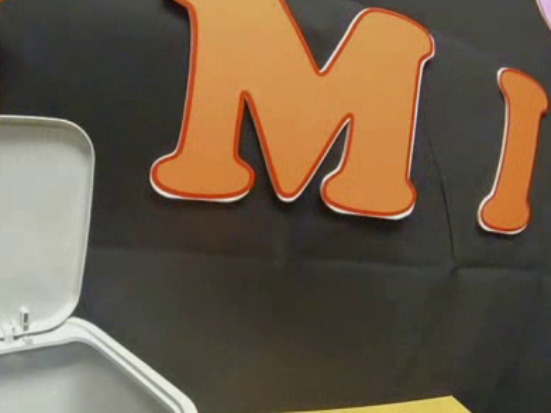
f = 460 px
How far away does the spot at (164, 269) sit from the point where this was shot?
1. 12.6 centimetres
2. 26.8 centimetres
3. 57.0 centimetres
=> 3
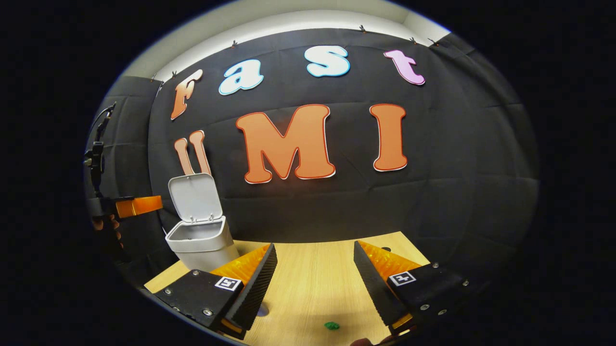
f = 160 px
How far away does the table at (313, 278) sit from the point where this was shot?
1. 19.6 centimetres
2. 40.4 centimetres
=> 2
